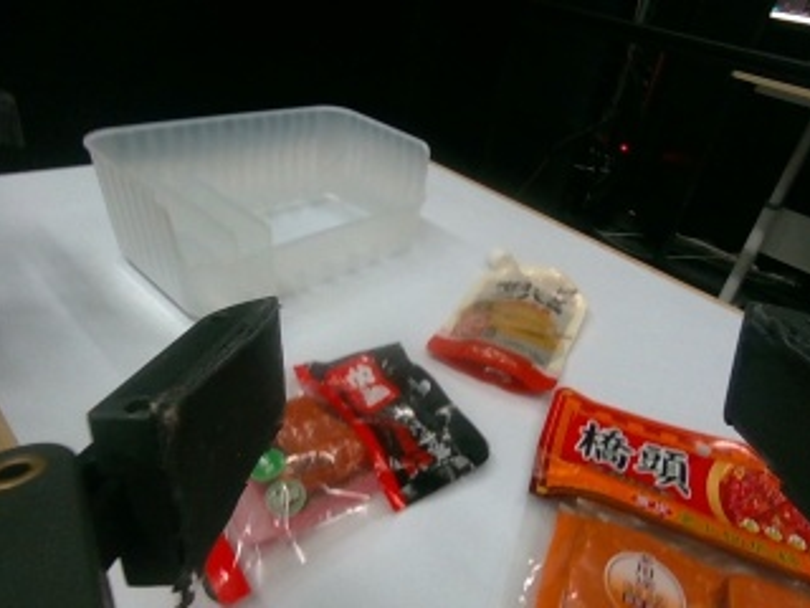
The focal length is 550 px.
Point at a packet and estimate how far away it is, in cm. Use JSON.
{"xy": [504, 338], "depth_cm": 38.2}
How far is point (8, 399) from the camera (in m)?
0.294
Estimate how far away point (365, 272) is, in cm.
46.0
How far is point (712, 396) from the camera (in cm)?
39.7
